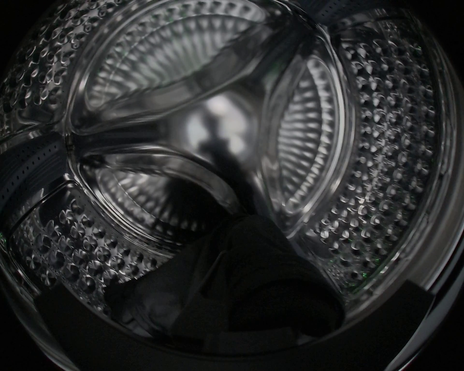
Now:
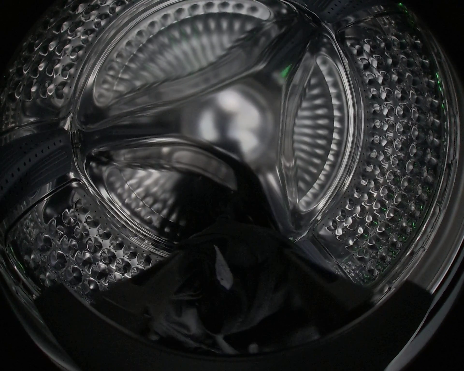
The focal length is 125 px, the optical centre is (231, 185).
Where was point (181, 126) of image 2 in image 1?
[169, 135]
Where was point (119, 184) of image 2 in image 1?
[112, 184]
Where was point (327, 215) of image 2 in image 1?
[314, 218]
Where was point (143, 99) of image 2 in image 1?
[135, 106]
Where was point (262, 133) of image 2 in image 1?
[248, 141]
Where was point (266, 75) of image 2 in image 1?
[254, 80]
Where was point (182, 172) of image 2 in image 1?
[171, 177]
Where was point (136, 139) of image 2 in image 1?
[128, 145]
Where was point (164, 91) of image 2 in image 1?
[156, 97]
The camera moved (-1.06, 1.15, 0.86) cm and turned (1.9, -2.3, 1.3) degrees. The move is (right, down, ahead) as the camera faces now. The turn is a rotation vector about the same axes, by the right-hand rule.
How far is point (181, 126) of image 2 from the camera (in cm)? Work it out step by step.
Same point in image 1: (169, 135)
Lens distortion: too large to triangulate
Depth by eye ≈ 12.0 cm
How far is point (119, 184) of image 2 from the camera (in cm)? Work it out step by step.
Same point in image 1: (112, 184)
Lens distortion: too large to triangulate
Depth by eye ≈ 14.4 cm
